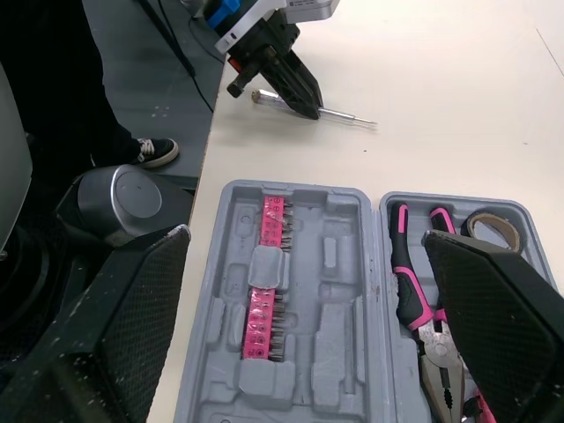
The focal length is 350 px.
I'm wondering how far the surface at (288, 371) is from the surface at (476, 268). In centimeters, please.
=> approximately 16.2 centimeters
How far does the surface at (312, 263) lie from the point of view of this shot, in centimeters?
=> approximately 25.9 centimeters
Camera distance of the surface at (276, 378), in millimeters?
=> approximately 206 millimeters
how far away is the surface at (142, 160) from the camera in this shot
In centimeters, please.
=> approximately 113.7 centimeters
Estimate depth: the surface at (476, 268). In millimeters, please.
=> approximately 75 millimeters
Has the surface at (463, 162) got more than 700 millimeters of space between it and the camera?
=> no
